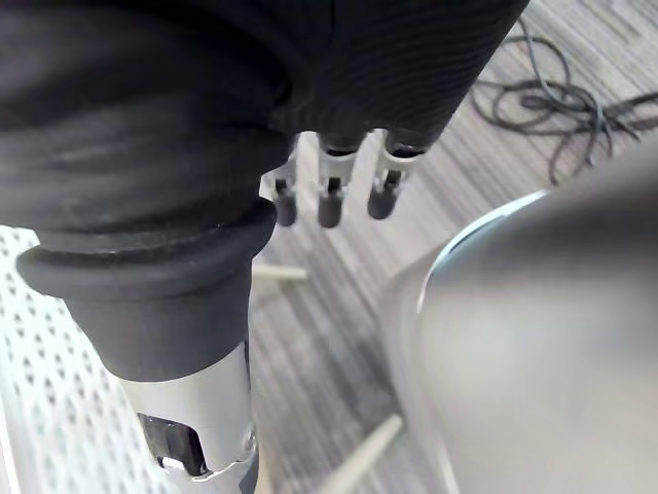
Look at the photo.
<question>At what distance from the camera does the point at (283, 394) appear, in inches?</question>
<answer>Maybe 25.2 in.</answer>
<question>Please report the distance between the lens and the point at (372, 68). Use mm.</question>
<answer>Roughly 56 mm.</answer>
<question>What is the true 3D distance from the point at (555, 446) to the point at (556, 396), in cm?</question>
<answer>Looks like 2.0 cm.</answer>
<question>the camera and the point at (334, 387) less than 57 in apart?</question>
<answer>yes</answer>
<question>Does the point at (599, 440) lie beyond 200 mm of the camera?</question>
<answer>no</answer>
